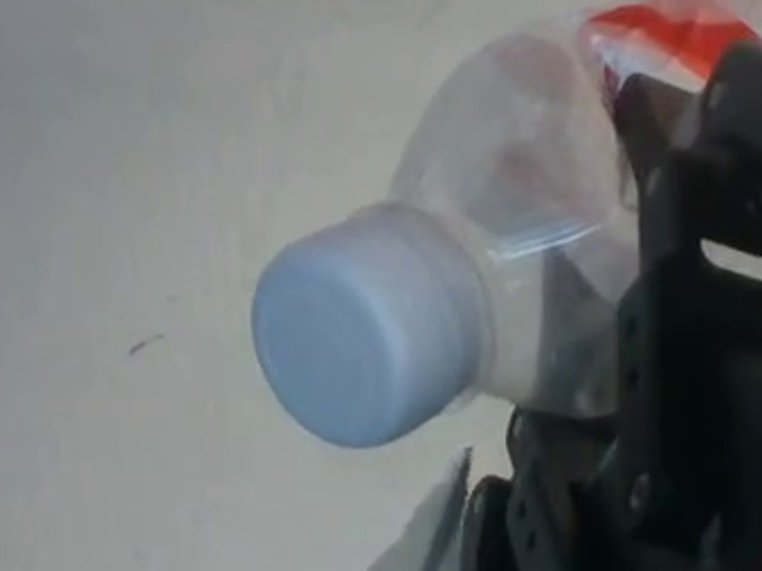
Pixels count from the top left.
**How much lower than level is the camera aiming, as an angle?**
around 48 degrees

